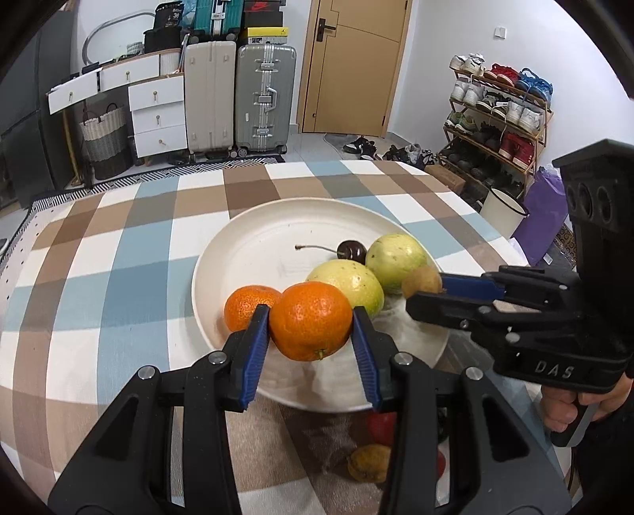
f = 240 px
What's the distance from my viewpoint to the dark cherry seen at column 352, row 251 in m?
0.202 metres
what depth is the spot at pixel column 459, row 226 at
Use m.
0.306 metres
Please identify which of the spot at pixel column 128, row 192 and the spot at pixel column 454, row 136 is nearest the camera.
The spot at pixel column 128, row 192
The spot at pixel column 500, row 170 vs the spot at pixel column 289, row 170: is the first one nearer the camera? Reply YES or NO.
NO
